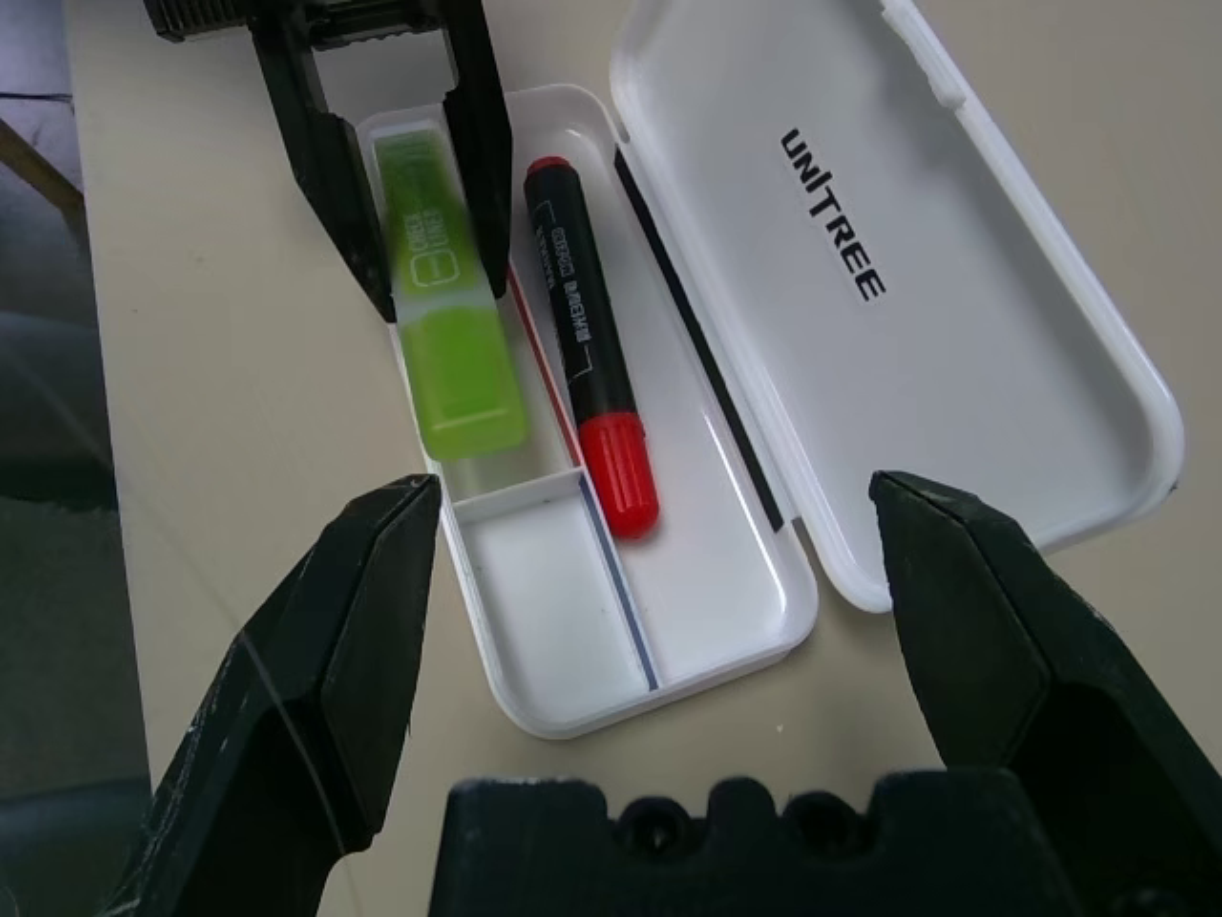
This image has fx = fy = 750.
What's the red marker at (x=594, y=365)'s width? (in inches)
0.7 inches
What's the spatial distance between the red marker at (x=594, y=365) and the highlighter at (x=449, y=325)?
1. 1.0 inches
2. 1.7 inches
2
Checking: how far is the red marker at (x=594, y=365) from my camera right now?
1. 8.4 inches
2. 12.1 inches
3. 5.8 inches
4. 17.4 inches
1
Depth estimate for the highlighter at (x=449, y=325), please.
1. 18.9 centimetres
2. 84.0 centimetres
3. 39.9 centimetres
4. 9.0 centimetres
1
